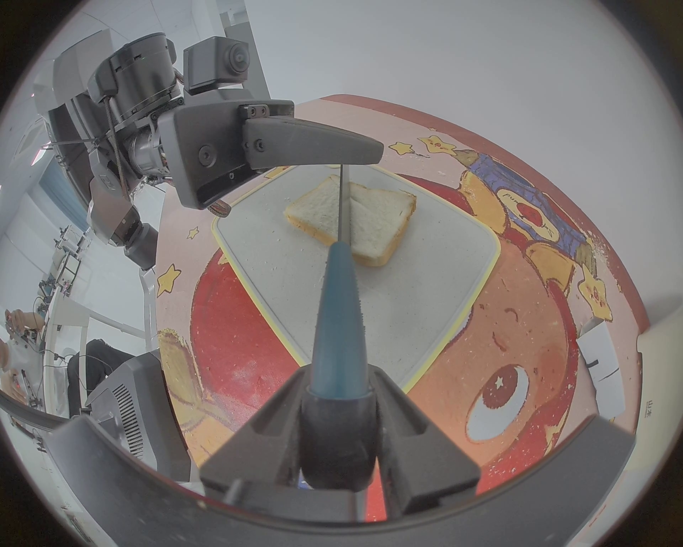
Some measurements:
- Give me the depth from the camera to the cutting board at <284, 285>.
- Roughly 5.6 inches from the viewpoint.
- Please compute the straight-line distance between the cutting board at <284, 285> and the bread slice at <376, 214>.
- It's about 3.8 inches.
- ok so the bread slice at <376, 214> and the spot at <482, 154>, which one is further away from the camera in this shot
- the spot at <482, 154>
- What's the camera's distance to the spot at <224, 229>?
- It's roughly 7.3 inches from the lens.
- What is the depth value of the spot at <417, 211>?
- About 6.6 inches from the camera.
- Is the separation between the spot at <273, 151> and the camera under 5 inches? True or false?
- True.
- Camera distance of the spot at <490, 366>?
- Its depth is about 3.8 inches.
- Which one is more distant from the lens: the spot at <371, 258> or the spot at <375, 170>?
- The spot at <375, 170> is the farther one.
